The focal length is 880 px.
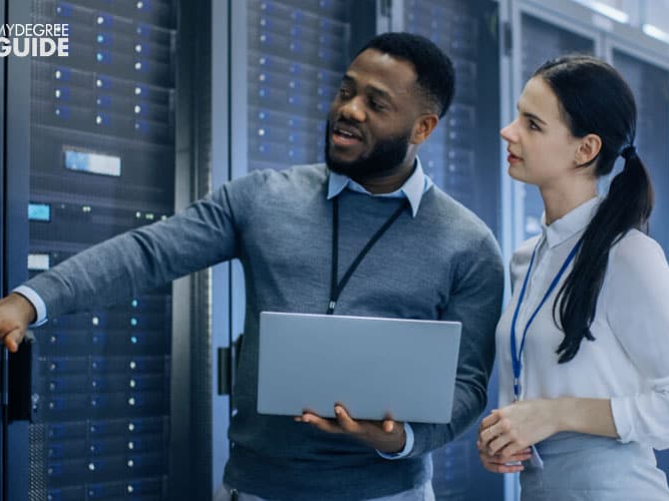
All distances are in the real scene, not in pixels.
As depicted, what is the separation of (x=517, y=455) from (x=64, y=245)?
115cm

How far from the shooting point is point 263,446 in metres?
1.68

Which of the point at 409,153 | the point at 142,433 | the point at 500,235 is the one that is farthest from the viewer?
the point at 500,235

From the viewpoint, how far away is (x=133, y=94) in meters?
2.26

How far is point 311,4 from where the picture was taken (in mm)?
2780

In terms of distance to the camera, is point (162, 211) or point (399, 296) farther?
point (162, 211)

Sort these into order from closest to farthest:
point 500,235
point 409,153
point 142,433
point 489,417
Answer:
1. point 489,417
2. point 409,153
3. point 142,433
4. point 500,235

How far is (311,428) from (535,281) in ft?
1.67

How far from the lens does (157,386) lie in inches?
89.9

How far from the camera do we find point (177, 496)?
7.52ft

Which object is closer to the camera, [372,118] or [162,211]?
[372,118]

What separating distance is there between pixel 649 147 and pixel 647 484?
10.8 ft

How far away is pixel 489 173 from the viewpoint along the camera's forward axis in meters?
3.44

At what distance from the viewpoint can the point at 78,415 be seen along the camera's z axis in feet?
6.96

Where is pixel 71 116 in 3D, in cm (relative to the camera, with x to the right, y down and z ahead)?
(-63, -32, 211)

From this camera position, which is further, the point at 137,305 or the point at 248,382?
the point at 137,305

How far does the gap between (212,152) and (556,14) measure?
6.63ft

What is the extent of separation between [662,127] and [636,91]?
317 mm

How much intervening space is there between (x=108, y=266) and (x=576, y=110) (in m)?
0.91

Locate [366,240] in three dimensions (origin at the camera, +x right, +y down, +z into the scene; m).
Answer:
(0.06, -0.02, 1.78)

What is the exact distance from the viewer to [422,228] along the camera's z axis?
181 centimetres

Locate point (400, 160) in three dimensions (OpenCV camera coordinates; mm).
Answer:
(138, -188, 1846)

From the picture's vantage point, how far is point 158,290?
2.30m
